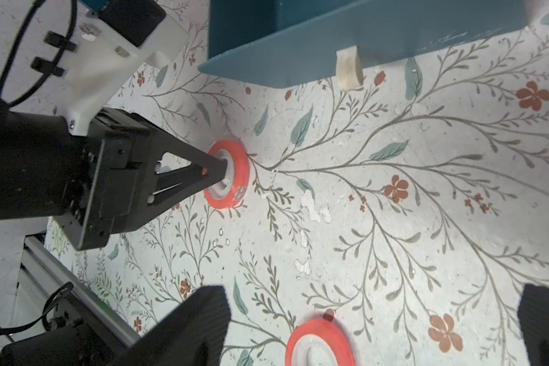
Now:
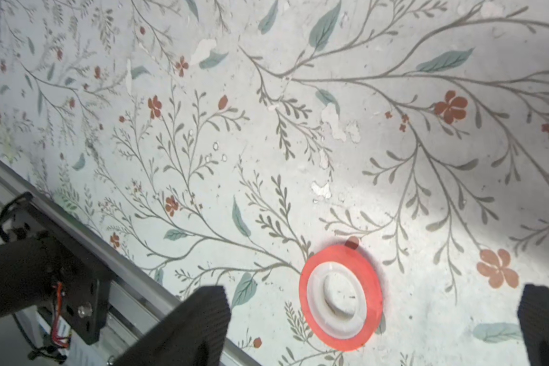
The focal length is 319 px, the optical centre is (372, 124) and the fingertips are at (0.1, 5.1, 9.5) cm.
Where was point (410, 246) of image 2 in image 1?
[374, 315]
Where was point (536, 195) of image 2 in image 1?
[467, 262]
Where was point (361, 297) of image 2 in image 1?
out of view
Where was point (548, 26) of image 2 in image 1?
[459, 120]
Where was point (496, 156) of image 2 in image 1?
[433, 229]
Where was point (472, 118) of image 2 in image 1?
[413, 197]
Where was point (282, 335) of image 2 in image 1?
out of view
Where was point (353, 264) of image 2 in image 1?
[328, 336]
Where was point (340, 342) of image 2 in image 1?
out of view
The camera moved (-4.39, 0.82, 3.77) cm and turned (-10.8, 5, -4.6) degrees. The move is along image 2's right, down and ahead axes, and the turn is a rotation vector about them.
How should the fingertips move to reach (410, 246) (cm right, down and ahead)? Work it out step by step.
Same point in image 1: (374, 315)
Lens distortion: small
With the camera's turn undone = (374, 315) rotated by (10.8, -5, 4.6) degrees = (335, 240)
Disparity in x = 335 - 410 = -75 px
Pixels from centre = 335 - 372 = -37 px
Depth = (focal length * move right - pixels from centre * move ahead) / disparity = (319 * (-4.39) - (-37) * 3.77) / (-75) = (-1400.41 - (-139.49)) / (-75) = -1260.92 / (-75) = 16.8 cm
Right of the camera ~ 2.0 cm
Down from the camera ~ 6.0 cm
Offset = (right, down, depth) - fingertips = (2.0, 6.0, 16.8) - (0.1, 5.1, 9.5) = (1.9, 0.9, 7.3) cm
Between the fingers? no
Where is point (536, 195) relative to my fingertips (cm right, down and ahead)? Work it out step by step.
Same point in image 1: (467, 262)
Lens distortion: small
With the camera's turn undone = (467, 262) rotated by (10.8, -5, 4.6) degrees = (425, 199)
Disparity in x = 425 - 536 = -111 px
Pixels from centre = 425 - 372 = 53 px
Depth = (focal length * move right - pixels from centre * move ahead) / disparity = (319 * (-4.39) - 53 * 3.77) / (-111) = (-1400.41 - 199.81) / (-111) = -1600.22 / (-111) = 14.4 cm
Right of the camera ~ 7.4 cm
Down from the camera ~ 3.0 cm
Offset = (right, down, depth) - fingertips = (7.4, 3.0, 14.4) - (0.1, 5.1, 9.5) = (7.3, -2.1, 4.9) cm
Between the fingers? no
